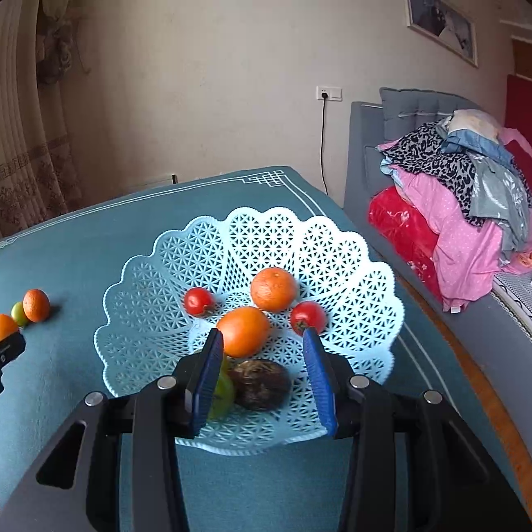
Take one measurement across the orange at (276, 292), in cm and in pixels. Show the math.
Real size ≈ 3.6 cm
Edge pixels: (255, 276), (291, 303)
Size in the image = sqrt((291 - 255)^2 + (303 - 276)^2) = 45 px
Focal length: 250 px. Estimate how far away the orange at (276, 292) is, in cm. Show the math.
Distance = focal length * real size / size in the image = 250 * 3.6 / 45 = 20.0 cm
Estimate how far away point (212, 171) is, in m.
1.37
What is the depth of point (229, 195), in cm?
41.3
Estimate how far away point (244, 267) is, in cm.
24.9
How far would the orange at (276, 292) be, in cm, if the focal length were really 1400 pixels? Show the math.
Distance = focal length * real size / size in the image = 1400 * 3.6 / 45 = 112.0 cm
